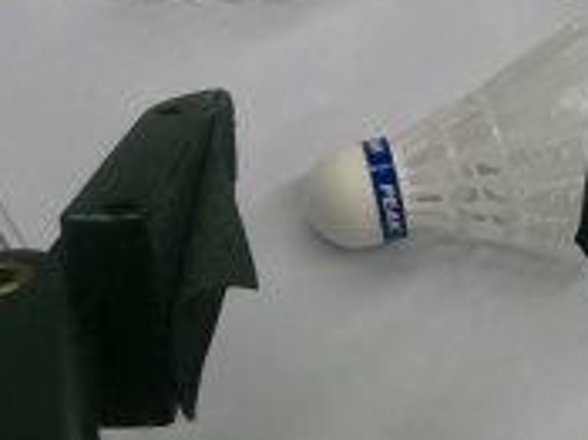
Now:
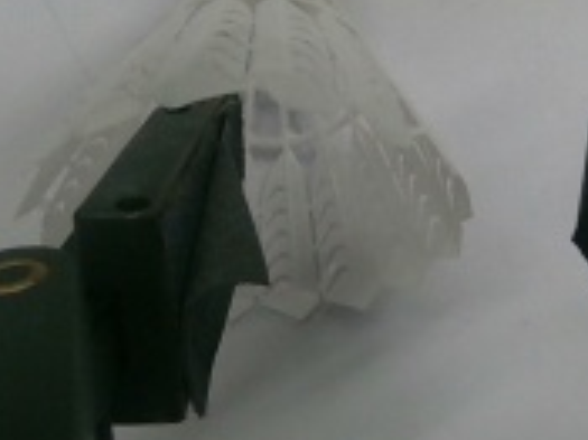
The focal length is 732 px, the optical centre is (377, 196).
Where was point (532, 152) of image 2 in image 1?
out of view
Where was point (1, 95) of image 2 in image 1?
out of view
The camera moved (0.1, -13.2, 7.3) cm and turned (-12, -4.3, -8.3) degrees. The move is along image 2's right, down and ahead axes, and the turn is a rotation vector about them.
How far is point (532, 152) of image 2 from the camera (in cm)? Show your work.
Same point in image 1: out of view, so can't triangulate
Depth by eye: about 15.5 cm
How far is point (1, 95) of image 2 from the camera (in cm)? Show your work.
Same point in image 1: out of view, so can't triangulate
Depth by eye: about 13.8 cm
